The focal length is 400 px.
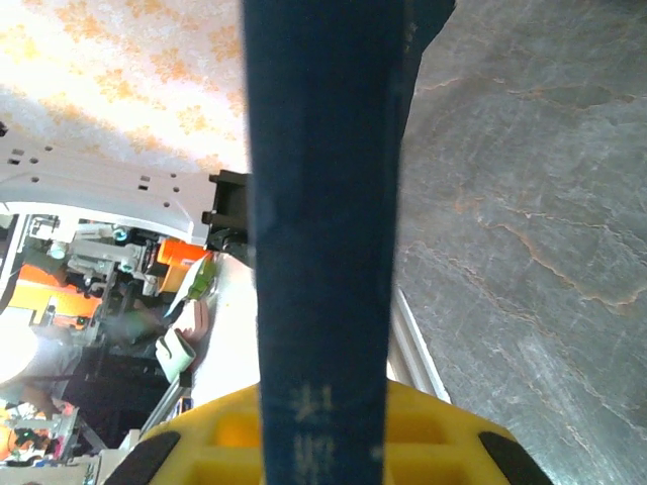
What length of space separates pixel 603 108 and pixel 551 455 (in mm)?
210

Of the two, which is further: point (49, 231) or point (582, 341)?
point (49, 231)

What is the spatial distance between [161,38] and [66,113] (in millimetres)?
183

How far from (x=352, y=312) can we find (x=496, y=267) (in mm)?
262

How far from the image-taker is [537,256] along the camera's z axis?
10.08 inches

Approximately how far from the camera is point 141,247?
1198mm

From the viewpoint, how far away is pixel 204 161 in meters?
0.71

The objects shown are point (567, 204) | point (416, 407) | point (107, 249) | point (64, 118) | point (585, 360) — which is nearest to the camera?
point (416, 407)

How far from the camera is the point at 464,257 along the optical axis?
30.6cm

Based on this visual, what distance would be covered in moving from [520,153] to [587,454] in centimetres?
19.5

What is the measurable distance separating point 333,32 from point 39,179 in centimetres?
39.2

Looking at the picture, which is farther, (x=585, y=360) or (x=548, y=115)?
(x=548, y=115)

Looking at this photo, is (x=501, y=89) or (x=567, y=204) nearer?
(x=567, y=204)

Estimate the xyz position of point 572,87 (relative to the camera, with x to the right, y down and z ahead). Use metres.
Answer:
(0.168, -0.104, 0.268)

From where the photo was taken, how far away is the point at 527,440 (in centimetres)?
22.9

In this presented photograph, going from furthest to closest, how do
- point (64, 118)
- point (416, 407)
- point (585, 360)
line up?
point (64, 118) > point (585, 360) > point (416, 407)

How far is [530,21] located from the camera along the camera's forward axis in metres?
0.32

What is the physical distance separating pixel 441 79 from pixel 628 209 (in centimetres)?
23.2

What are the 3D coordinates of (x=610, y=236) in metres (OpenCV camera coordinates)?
(0.160, -0.001, 0.222)

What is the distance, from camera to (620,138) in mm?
232

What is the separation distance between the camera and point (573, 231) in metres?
0.24

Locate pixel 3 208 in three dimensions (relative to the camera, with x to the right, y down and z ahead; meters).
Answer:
(-0.294, -0.028, 0.354)

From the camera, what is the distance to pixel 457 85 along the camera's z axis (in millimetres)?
369
